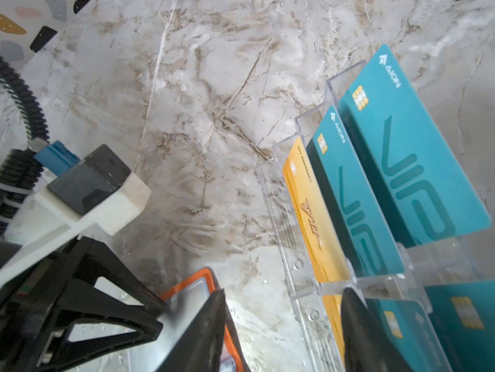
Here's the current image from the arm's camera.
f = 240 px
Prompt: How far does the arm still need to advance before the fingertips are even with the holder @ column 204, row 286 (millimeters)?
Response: ~91 millimeters

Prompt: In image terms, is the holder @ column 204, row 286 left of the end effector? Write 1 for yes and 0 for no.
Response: 1

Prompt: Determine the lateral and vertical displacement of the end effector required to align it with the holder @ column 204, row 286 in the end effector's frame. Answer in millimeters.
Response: 71 millimeters left; 107 millimeters down

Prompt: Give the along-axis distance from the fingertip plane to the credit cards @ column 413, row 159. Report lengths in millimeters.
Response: ~32 millimeters

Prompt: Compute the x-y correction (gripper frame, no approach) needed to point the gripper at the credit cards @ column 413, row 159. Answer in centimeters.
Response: 5.8 centimeters right; 4.2 centimeters up

